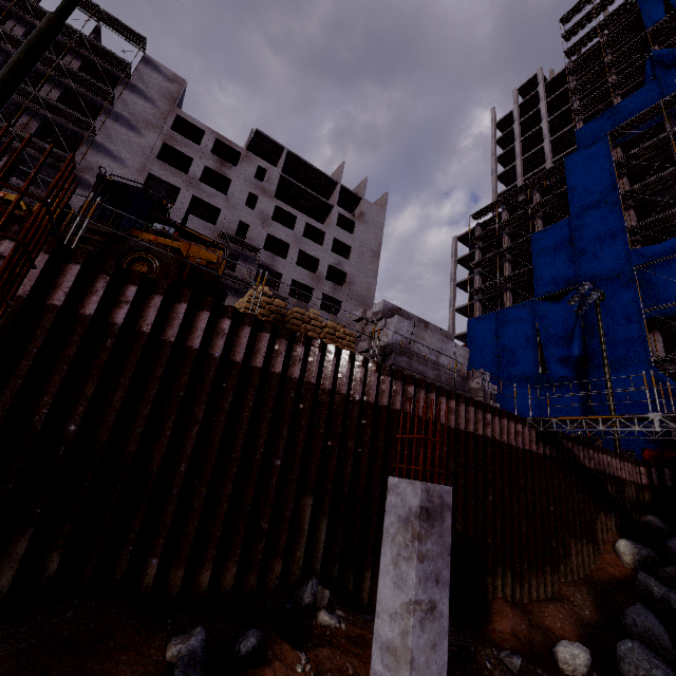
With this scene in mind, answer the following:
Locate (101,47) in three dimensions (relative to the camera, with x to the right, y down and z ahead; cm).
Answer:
(-2097, -2586, 3003)

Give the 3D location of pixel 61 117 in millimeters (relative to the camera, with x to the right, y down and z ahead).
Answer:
(-23060, -18386, 28219)

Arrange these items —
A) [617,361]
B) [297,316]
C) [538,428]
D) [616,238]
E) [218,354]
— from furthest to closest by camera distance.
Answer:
[616,238] → [617,361] → [538,428] → [297,316] → [218,354]

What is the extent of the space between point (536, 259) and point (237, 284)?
31118 mm

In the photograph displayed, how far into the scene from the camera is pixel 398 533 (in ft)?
14.0

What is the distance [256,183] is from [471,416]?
3555 cm

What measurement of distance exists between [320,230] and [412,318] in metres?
31.3

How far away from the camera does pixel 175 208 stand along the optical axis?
32.2m

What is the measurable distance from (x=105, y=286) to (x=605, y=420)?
16.1 meters

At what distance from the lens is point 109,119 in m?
30.7

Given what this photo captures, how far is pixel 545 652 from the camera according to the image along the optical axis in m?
9.07

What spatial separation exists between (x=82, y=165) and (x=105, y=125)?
4861mm

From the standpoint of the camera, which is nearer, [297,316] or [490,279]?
[297,316]

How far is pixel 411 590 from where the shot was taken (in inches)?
152

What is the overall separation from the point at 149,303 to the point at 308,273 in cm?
3254

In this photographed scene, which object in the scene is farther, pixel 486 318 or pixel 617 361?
pixel 486 318

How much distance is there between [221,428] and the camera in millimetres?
7293

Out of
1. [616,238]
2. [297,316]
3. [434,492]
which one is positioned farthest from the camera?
[616,238]

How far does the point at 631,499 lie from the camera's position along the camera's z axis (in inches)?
690

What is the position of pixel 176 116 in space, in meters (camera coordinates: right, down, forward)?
(-16.81, -23.10, 35.28)

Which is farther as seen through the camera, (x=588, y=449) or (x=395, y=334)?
(x=588, y=449)

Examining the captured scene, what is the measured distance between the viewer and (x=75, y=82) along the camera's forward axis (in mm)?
29453

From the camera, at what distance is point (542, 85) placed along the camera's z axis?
168ft
